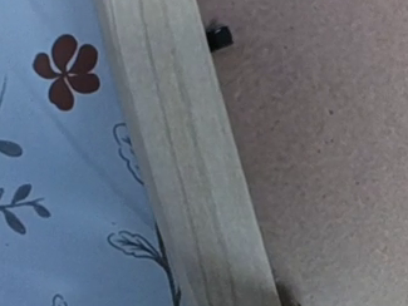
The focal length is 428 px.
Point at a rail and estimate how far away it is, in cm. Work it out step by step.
Position in the image: (170, 100)
Edges: (132, 137), (226, 111)
Apparent size = sqrt((226 - 132)^2 + (137 - 111)^2) = 98 px
Real size ≈ 2.0 cm
Distance = focal length * real size / apparent size = 428 * 2.0 / 98 = 8.7 cm
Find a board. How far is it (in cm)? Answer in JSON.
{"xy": [220, 34], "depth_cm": 10.0}
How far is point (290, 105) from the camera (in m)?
0.11
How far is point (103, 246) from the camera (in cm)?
9.9
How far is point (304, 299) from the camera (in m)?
0.11
